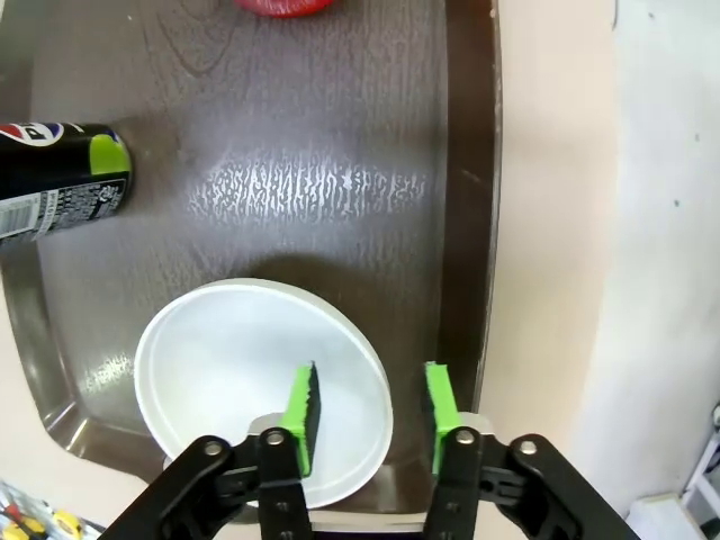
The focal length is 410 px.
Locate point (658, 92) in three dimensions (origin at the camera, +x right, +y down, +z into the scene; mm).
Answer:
(921, -584, 953)

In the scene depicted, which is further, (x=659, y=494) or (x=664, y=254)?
(x=659, y=494)

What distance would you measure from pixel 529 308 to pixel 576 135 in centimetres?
8.9

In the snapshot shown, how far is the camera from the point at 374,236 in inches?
7.36

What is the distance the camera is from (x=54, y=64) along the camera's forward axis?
171 mm

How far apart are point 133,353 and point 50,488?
250mm

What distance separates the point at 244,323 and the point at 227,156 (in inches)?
3.12

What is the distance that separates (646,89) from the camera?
957 mm

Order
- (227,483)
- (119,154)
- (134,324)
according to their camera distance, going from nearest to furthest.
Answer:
(227,483) < (119,154) < (134,324)

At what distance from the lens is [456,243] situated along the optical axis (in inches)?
7.00

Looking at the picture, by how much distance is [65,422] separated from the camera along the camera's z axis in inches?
8.99

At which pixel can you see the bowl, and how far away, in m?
(249, 372), 0.178 m

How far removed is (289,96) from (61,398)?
10.16 inches

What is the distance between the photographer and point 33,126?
0.396ft

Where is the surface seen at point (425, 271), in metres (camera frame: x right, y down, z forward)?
(0.028, -0.003, 0.190)

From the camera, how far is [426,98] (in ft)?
0.55

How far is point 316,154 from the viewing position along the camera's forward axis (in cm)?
17.9

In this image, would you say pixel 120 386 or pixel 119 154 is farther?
pixel 120 386
